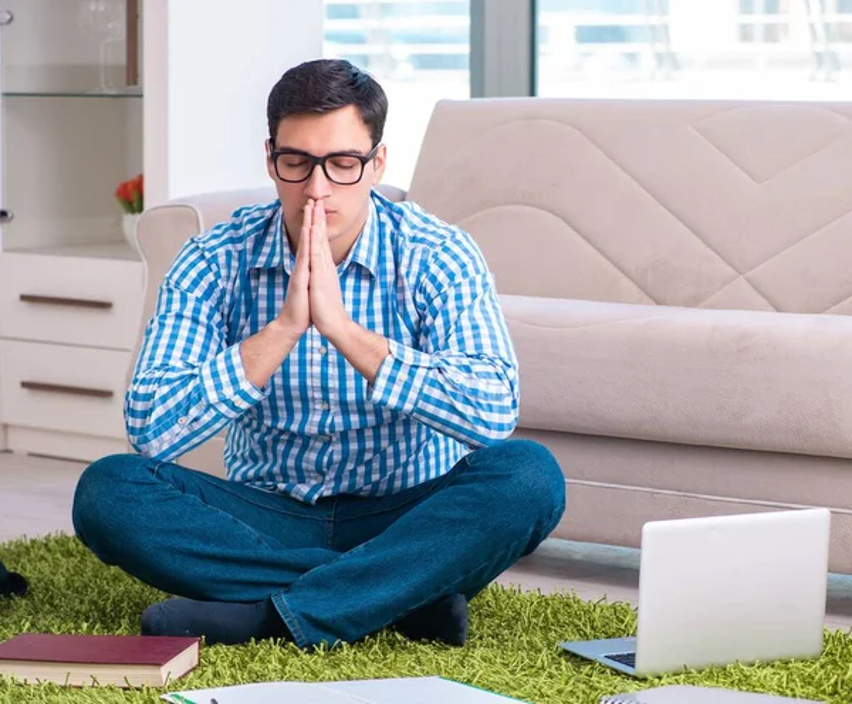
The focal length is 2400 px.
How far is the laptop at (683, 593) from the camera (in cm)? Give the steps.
Opposite edges: (560, 645), (823, 625)
Real size ≈ 32.8 cm
Size in pixels = √((823 − 560)² + (645 − 625)²) = 264 px
Distance = focal length × real size / size in pixels = 2400 × 32.8 / 264 = 298.2 cm
